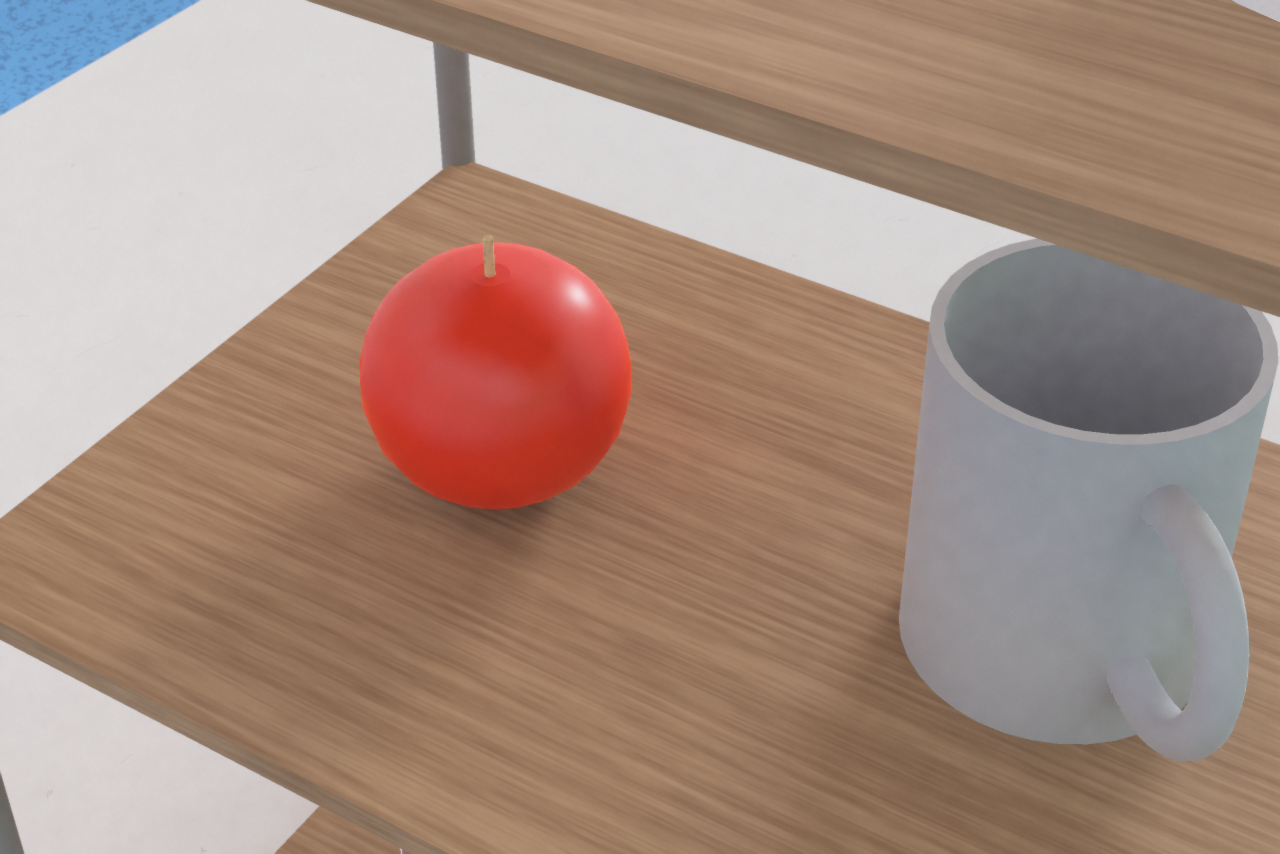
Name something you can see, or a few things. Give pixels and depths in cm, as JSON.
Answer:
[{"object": "mug", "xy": [1079, 516], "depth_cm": 42.3}]

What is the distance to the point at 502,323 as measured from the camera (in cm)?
48.6

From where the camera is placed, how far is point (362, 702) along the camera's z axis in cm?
47.5

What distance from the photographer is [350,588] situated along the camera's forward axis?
0.503 metres

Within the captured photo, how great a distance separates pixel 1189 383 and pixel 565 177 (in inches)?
22.76

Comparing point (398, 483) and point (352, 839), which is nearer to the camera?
point (398, 483)

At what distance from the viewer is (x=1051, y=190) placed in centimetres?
27.0

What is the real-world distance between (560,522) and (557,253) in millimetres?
114

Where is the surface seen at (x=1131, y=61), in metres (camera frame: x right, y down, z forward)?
(0.068, -0.050, 0.295)

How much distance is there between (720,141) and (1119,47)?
0.747 meters

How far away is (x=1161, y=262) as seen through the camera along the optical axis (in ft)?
0.872

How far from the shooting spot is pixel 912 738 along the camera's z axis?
46.6 cm

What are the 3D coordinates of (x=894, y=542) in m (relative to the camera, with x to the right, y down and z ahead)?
(0.061, 0.028, 0.514)

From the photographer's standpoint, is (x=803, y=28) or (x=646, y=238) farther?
(x=646, y=238)

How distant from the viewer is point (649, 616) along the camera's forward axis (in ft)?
1.624

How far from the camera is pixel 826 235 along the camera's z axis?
0.977 metres

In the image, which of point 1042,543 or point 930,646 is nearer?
point 1042,543

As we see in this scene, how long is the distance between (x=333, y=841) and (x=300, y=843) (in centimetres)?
1.1
